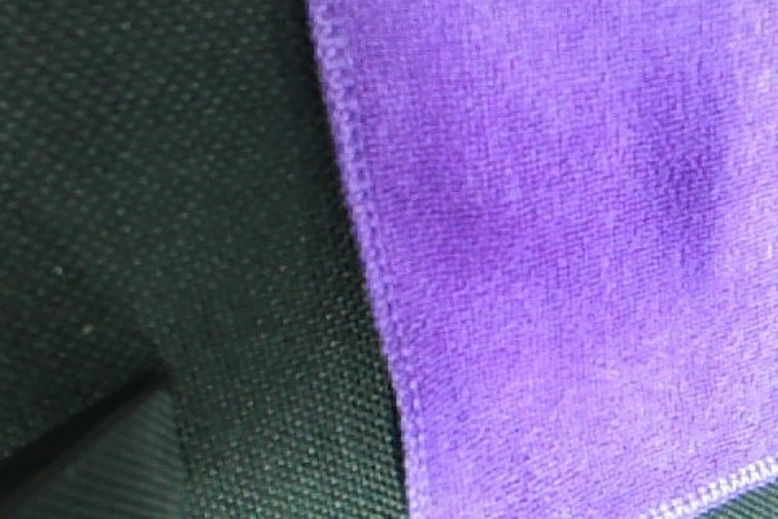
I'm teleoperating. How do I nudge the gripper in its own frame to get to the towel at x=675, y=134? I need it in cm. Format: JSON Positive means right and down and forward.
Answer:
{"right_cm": 3.2, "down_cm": -3.9, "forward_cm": 3.4}
